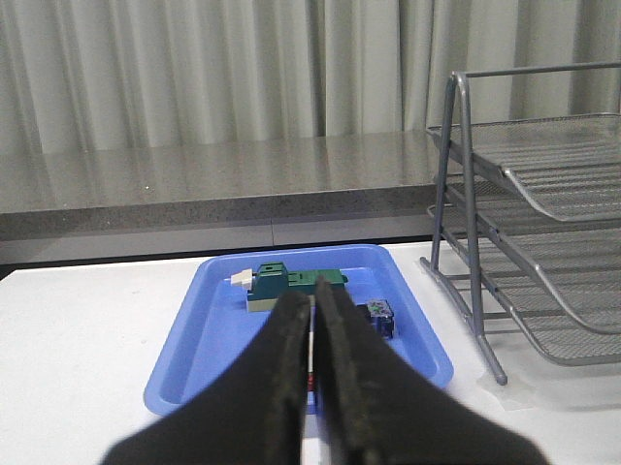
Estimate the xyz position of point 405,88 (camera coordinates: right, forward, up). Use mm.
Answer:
(257, 1308, 336)

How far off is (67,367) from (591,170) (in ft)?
1.944

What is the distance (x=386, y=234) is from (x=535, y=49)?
79.0 cm

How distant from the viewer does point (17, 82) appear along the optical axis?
130.5cm

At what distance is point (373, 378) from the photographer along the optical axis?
3.01 inches

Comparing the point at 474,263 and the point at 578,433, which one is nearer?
the point at 578,433

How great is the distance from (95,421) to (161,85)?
106.0cm

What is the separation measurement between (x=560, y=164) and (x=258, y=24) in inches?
36.28

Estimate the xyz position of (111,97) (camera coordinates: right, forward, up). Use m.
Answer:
(-0.553, 1.323, 0.314)

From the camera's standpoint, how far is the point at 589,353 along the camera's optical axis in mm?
387

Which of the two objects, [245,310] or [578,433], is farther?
[245,310]

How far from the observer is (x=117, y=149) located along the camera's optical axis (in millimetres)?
1339

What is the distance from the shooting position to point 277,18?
1.270m

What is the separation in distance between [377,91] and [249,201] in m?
0.679

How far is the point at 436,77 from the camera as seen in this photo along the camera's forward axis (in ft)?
4.188

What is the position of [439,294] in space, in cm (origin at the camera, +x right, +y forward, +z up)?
(16.1, 59.9, -10.6)

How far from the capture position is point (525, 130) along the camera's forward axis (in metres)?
0.676

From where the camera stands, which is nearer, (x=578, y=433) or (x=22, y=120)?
(x=578, y=433)

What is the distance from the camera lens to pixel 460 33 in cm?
124.7

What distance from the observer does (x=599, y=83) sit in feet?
4.259

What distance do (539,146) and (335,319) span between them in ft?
2.101

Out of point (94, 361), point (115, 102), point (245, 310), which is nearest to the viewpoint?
point (94, 361)

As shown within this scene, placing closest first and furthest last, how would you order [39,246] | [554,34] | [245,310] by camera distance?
1. [245,310]
2. [39,246]
3. [554,34]
